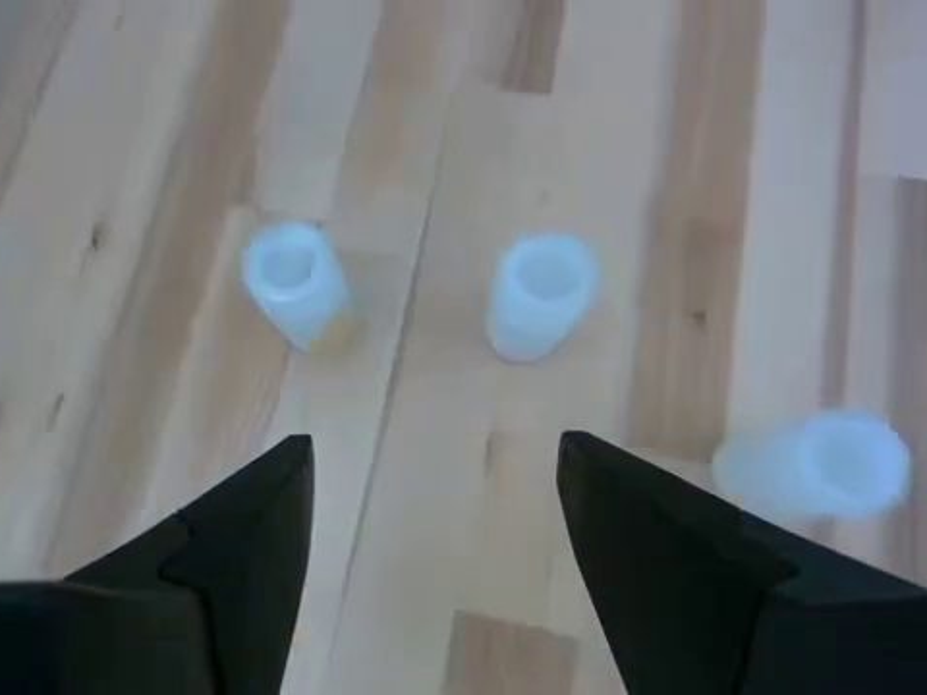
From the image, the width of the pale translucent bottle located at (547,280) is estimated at 3.2cm.
